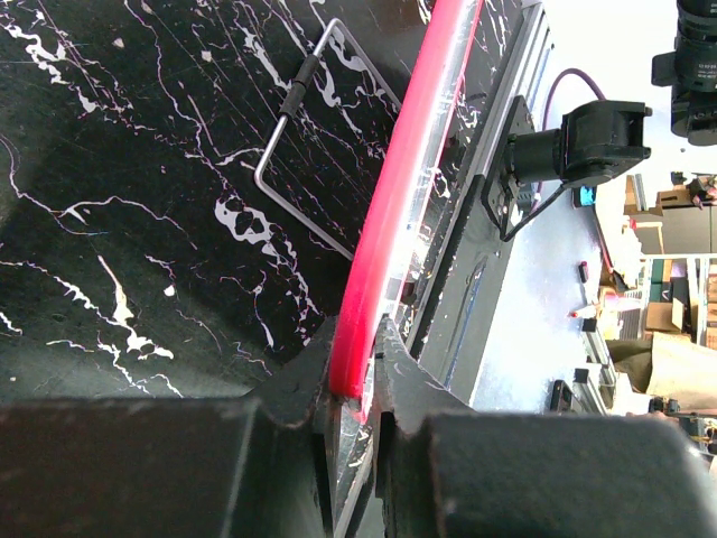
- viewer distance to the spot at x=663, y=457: 3.2 cm
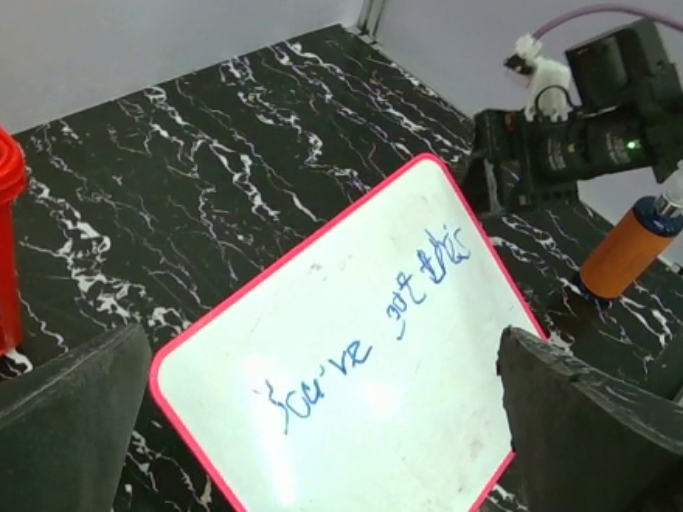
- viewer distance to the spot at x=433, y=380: 52.9 cm
